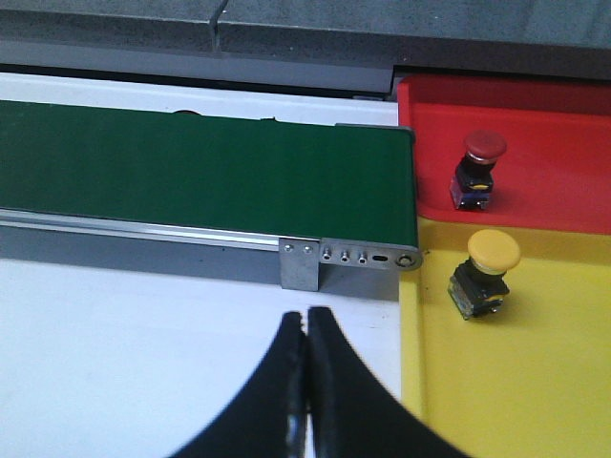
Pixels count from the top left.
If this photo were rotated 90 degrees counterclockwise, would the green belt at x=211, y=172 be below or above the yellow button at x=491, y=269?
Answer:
Below
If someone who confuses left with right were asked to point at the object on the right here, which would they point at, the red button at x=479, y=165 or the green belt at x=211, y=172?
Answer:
The green belt
